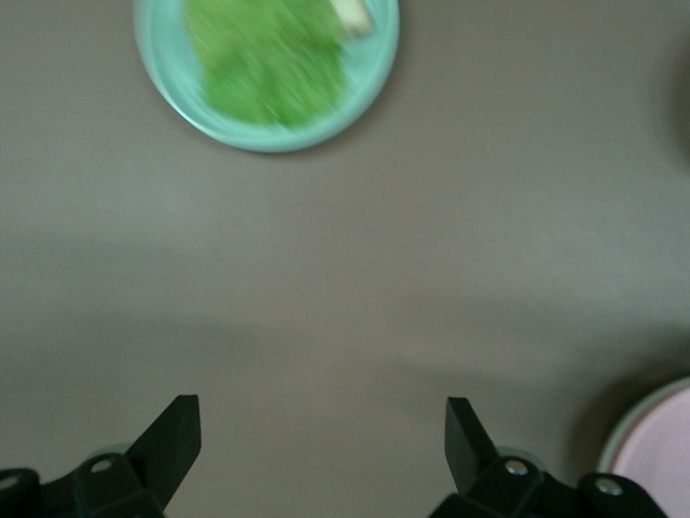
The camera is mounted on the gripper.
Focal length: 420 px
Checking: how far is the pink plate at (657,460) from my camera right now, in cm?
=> about 30.9 centimetres
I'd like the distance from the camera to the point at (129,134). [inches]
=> about 13.4 inches
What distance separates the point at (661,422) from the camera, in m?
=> about 0.304 metres
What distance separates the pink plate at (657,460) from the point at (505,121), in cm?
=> about 27.9 centimetres
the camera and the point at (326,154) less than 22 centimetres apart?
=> no
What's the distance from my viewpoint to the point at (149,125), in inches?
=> about 13.4 inches
